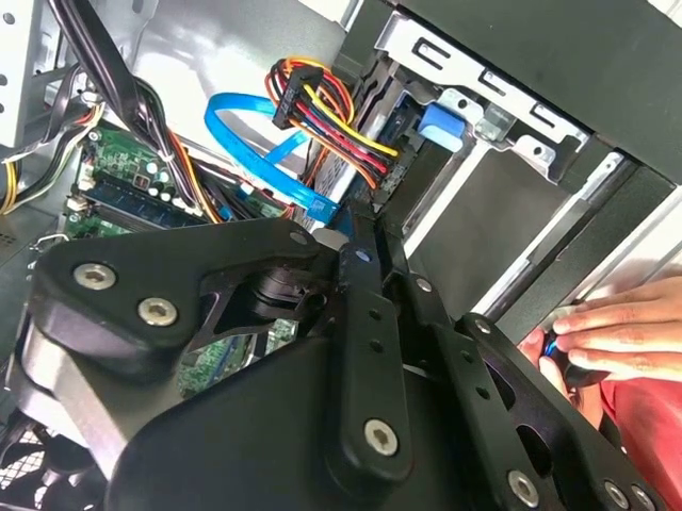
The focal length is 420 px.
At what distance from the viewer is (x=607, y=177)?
156 mm

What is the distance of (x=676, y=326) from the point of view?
341 mm

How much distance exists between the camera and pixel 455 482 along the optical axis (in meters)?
0.069

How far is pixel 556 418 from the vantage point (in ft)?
0.304

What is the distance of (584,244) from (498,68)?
7.8 centimetres

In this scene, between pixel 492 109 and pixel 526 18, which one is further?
pixel 492 109

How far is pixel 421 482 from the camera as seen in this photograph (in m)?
0.066

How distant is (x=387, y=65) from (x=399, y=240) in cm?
10.6

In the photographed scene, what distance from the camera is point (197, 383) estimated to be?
1.393 ft

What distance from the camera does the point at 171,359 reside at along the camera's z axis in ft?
0.221

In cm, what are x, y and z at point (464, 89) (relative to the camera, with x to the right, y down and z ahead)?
(4.4, -5.8, 14.8)

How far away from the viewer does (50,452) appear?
31.8cm

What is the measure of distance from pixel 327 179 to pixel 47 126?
158 millimetres

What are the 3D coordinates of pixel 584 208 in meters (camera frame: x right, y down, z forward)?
(0.095, -0.018, 0.162)

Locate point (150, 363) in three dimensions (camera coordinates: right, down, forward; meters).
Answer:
(-0.029, 0.017, 0.066)

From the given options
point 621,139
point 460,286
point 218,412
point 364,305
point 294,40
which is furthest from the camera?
point 294,40

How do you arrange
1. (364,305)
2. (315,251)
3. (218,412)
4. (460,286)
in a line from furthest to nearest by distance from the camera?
1. (460,286)
2. (315,251)
3. (364,305)
4. (218,412)

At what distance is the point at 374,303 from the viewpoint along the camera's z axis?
0.307ft

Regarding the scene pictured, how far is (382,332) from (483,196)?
7.74 inches

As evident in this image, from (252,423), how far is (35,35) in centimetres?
14.8

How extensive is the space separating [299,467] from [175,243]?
5.0 cm

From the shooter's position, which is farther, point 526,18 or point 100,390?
point 526,18

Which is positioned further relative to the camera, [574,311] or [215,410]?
[574,311]
